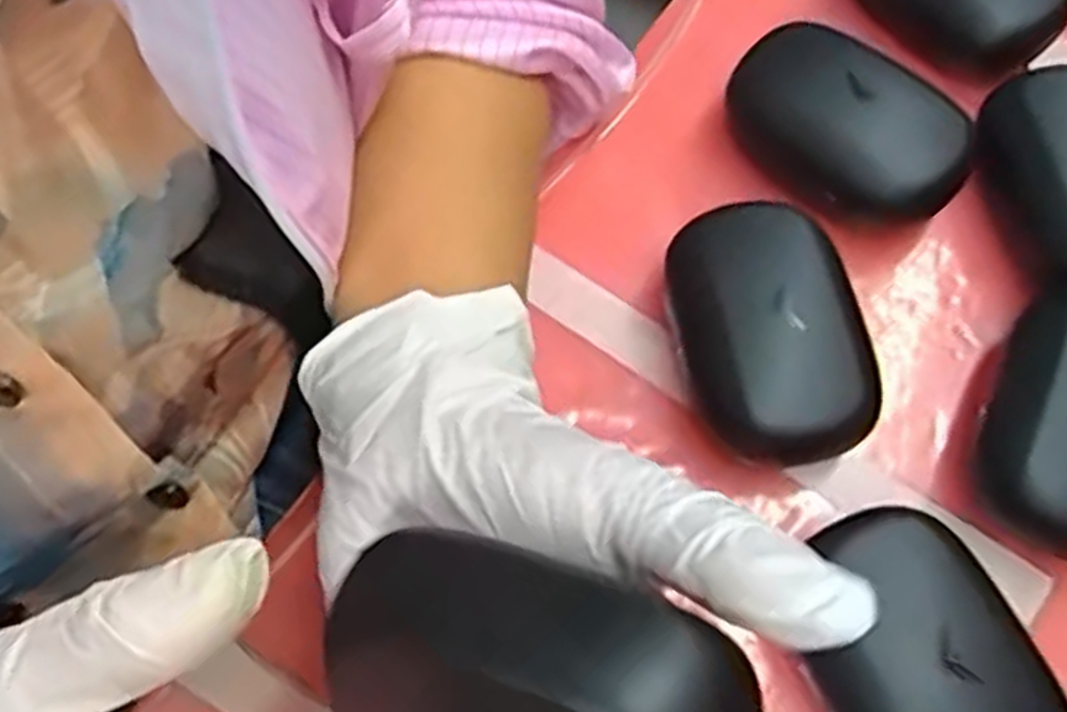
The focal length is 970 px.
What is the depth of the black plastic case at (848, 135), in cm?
34.8
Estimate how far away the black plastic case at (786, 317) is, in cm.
31.2
